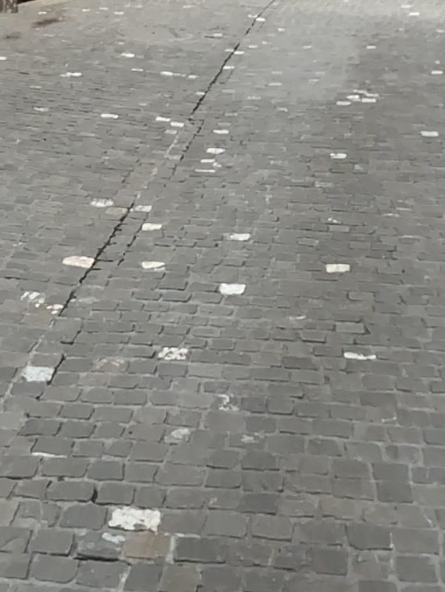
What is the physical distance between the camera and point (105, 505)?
286cm

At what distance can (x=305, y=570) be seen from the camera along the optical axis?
2.64 meters

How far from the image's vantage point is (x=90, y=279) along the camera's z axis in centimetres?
428

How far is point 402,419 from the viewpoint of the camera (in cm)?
336

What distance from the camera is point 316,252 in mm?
4678

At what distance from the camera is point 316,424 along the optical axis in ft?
10.8

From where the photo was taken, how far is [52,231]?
15.5ft

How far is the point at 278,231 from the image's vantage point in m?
4.88
